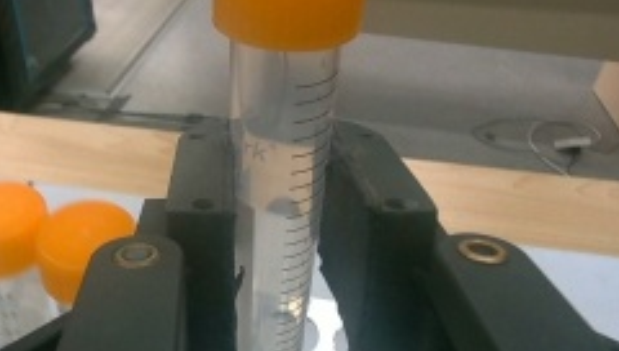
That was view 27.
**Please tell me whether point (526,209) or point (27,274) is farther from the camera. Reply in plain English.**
That's point (526,209).

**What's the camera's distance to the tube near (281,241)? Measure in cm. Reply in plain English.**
Roughly 9.1 centimeters.

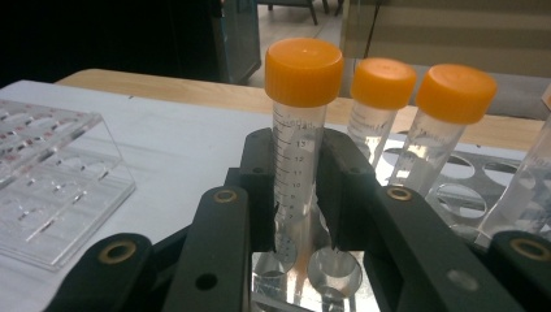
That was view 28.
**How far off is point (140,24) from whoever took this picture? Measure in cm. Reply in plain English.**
Its depth is about 119.2 centimeters.

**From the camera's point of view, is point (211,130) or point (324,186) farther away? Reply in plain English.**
Farther: point (211,130)

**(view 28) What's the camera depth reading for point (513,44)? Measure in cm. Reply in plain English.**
It's roughly 110.8 centimeters from the lens.

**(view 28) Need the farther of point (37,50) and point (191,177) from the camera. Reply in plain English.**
That would be point (37,50).

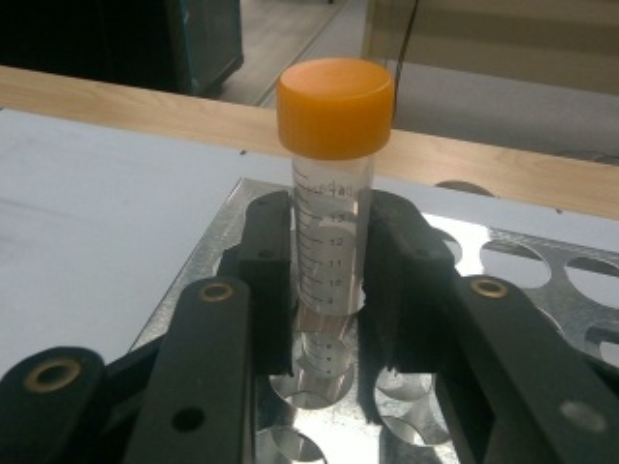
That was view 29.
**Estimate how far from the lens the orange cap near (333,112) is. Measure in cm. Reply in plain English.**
6.3 centimeters or so.

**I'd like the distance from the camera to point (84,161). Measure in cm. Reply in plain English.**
It's 27.0 centimeters away.

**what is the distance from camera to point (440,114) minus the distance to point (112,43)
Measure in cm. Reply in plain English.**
Close to 63.3 centimeters.

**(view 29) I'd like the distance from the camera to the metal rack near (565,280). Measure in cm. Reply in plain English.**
Roughly 21.1 centimeters.

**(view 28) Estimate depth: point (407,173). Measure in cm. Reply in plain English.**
Looks like 11.0 centimeters.

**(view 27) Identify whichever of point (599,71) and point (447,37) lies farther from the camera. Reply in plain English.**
Point (599,71) lies farther out.

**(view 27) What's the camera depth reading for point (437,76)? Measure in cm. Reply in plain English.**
Approximately 206.9 centimeters.

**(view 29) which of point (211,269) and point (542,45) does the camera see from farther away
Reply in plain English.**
That's point (542,45).

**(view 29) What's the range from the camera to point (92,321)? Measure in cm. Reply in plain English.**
Somewhere near 18.3 centimeters.

